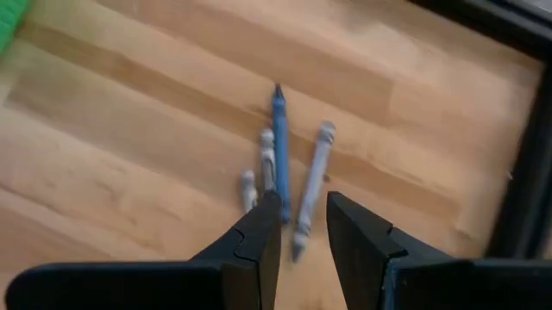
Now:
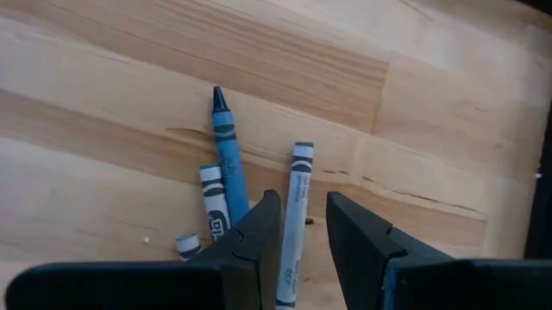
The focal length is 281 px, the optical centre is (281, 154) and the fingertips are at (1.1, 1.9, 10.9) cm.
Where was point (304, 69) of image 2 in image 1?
[335, 78]
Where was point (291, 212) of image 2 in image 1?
[315, 168]
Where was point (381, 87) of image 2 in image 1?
[389, 96]
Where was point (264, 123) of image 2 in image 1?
[305, 110]
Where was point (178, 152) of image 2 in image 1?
[248, 120]
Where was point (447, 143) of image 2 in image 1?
[436, 140]
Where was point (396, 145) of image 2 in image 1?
[397, 136]
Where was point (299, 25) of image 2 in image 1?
[333, 49]
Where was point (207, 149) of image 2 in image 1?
[266, 120]
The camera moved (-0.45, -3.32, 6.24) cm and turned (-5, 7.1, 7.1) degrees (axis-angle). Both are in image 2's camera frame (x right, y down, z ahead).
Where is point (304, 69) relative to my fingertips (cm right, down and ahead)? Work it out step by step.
In image 1: (335, 78)
Lens distortion: small
Corrected for the turn = (335, 78) rotated by (5, -7.1, -7.1) degrees = (289, 48)
Disparity in y = 48 - 69 = -21 px
Pixels from centre = 48 - 154 = -106 px
Depth = (focal length * move down - pixels from centre * move ahead) / disparity = (281 * (-3.32) - (-106) * 6.24) / (-21) = (-932.92 - (-661.44)) / (-21) = -271.48 / (-21) = 12.9 cm
Right of the camera = (x - centre x) * depth / focal length = (304 - 281) * 12.9 / 281 = 1.1 cm
Down from the camera = (y - centre y) * depth / focal length = (69 - 154) * 12.9 / 281 = -3.9 cm
From the fingertips = (right, down, depth) - fingertips = (1.1, -3.9, 12.9) - (1.1, 1.9, 10.9) = (0.0, -5.8, 2.0) cm
If I closed now, would that point be between the fingertips? no
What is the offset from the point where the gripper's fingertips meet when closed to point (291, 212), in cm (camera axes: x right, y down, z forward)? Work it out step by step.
In image 1: (315, 168)
Lens distortion: small
Corrected for the turn = (315, 168) rotated by (5, -7.1, -7.1) degrees = (280, 141)
Disparity in y = 141 - 212 = -71 px
Pixels from centre = 141 - 154 = -13 px
Depth = (focal length * move down - pixels from centre * move ahead) / disparity = (281 * (-3.32) - (-13) * 6.24) / (-71) = (-932.92 - (-81.12)) / (-71) = -851.8 / (-71) = 12.0 cm
Right of the camera = (x - centre x) * depth / focal length = (291 - 281) * 12.0 / 281 = 0.4 cm
Down from the camera = (y - centre y) * depth / focal length = (212 - 154) * 12.0 / 281 = 2.5 cm
From the fingertips = (right, down, depth) - fingertips = (0.4, 2.5, 12.0) - (1.1, 1.9, 10.9) = (-0.7, 0.6, 1.1) cm
If I closed now, would that point be between the fingertips? maybe
